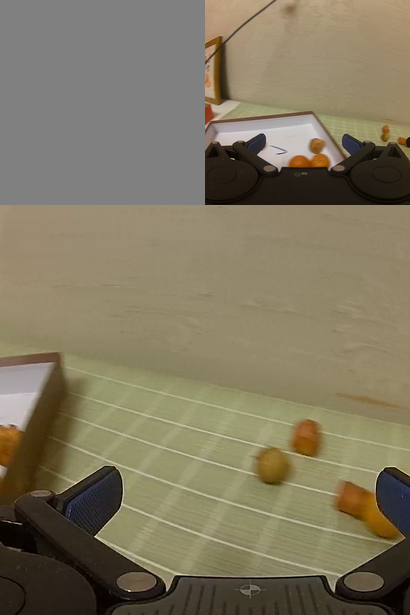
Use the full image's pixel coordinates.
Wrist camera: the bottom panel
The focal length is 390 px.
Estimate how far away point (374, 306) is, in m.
0.335
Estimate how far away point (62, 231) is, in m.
0.415
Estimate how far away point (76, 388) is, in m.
0.396
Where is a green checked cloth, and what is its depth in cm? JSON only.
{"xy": [173, 433], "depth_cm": 33.7}
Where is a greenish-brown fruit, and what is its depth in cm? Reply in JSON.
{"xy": [273, 464], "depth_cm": 27.8}
